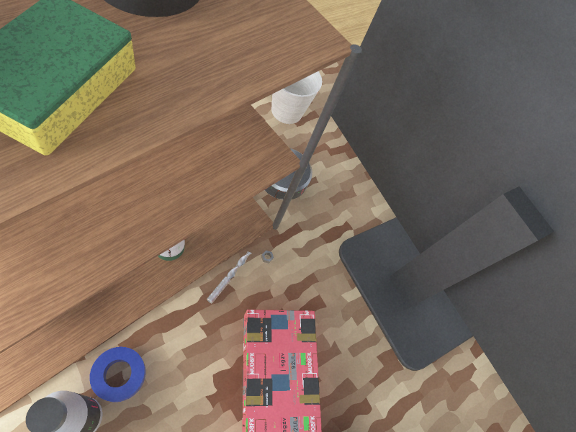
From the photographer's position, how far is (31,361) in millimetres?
508

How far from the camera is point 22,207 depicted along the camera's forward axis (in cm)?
23.3

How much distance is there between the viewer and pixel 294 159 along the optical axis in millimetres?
505

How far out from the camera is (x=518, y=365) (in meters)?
0.520

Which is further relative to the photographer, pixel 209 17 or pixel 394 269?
pixel 394 269

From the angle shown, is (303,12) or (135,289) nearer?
(303,12)

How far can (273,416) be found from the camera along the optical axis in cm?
50.9

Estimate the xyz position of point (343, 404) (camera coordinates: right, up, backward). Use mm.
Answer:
(75, -256, -569)

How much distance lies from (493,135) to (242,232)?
1.205 feet

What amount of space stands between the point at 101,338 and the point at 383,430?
39.1 centimetres

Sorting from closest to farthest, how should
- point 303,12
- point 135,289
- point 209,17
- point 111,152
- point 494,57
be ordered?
point 111,152 < point 209,17 < point 303,12 < point 494,57 < point 135,289

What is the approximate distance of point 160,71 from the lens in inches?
11.63

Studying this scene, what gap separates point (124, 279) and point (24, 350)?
14.0cm

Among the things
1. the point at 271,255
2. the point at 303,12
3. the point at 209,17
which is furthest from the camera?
the point at 271,255

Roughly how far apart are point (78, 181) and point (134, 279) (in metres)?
0.358

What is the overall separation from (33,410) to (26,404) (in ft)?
0.517

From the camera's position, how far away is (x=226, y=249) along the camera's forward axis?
625 millimetres

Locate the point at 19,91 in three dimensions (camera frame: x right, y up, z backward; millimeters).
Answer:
(-146, 68, -228)

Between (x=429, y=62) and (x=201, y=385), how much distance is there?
0.484m

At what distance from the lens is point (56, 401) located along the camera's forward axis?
375 mm

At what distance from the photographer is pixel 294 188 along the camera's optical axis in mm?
547

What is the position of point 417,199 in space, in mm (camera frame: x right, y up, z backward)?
(178, 23, -578)
